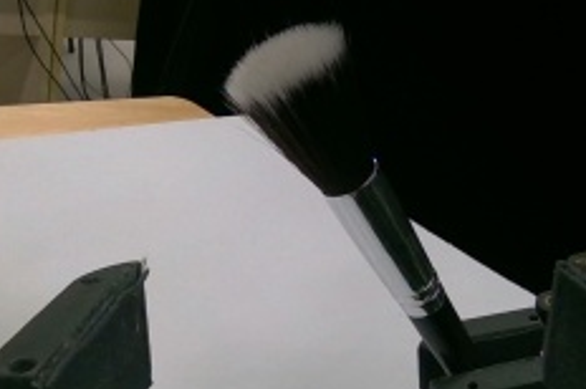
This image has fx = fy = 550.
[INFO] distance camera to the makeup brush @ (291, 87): 98 millimetres
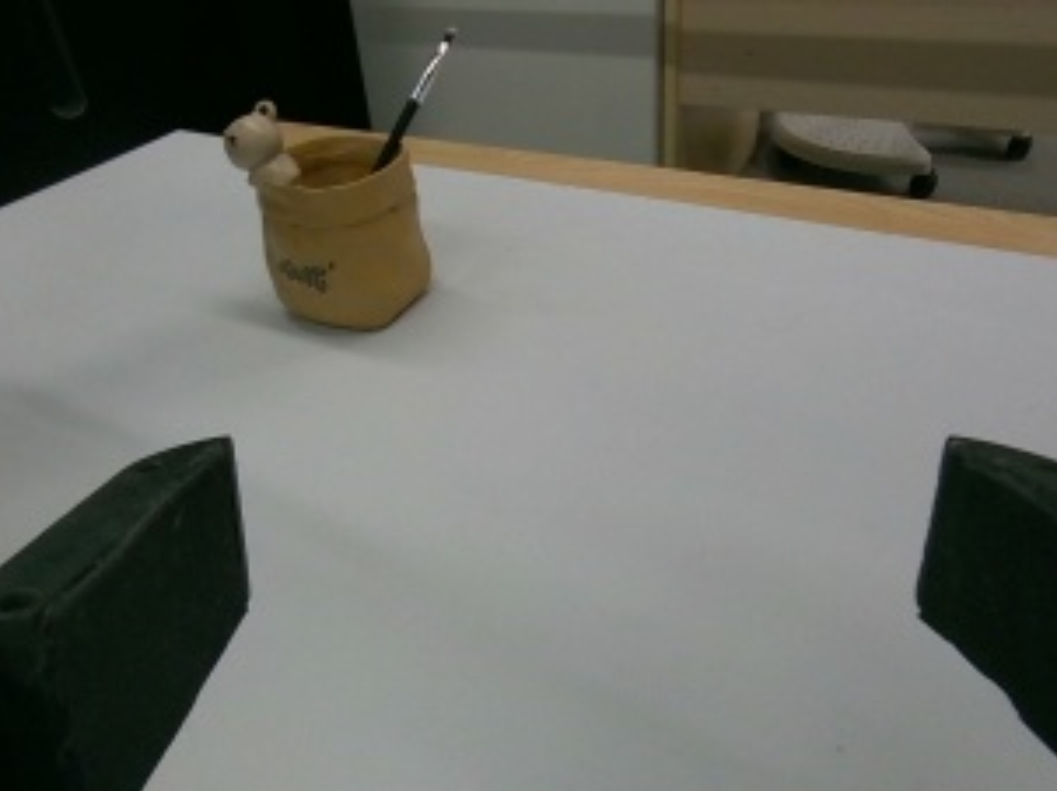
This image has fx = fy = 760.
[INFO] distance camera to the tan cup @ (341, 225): 351 millimetres
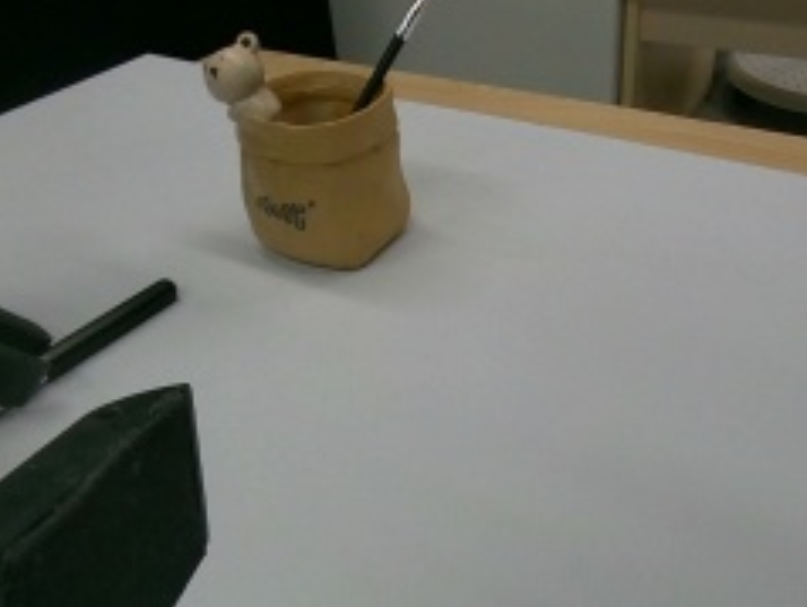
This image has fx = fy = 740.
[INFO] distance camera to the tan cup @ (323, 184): 340 millimetres
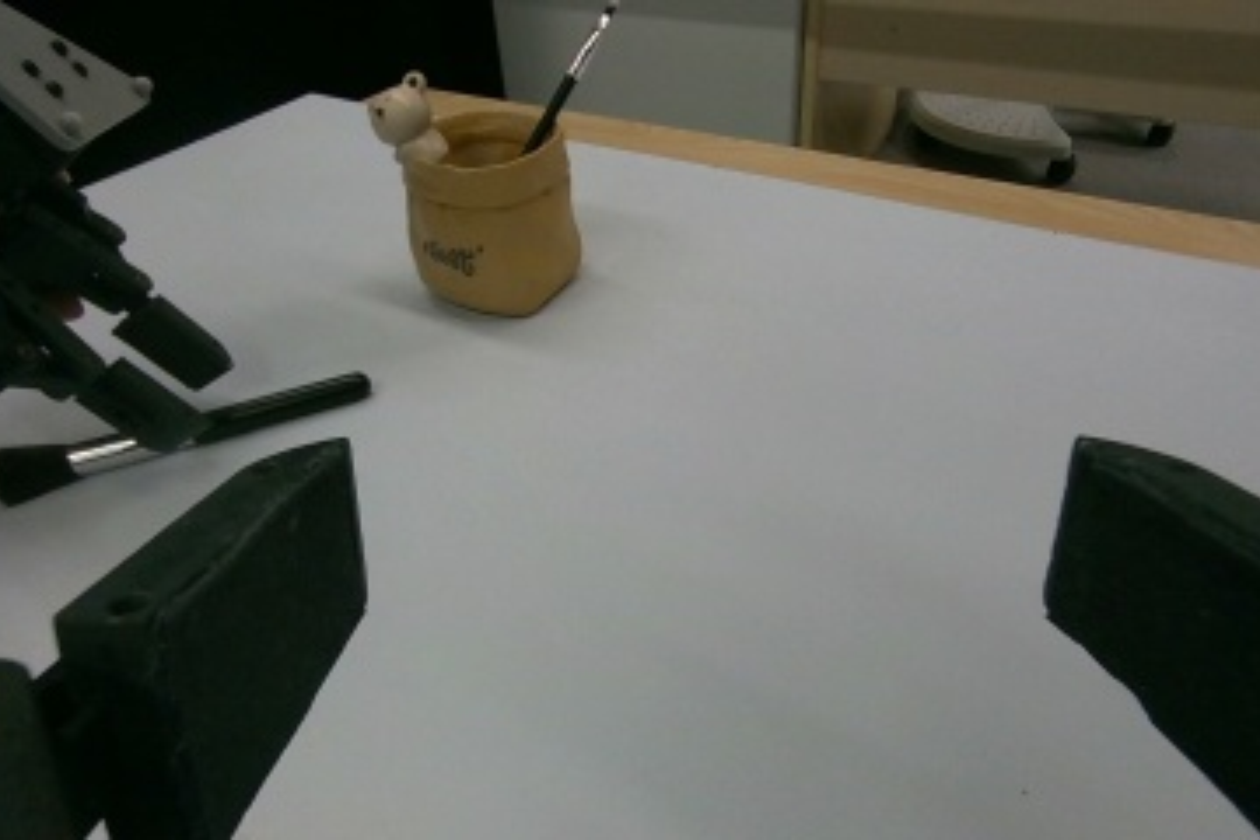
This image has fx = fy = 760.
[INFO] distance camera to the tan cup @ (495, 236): 342 millimetres
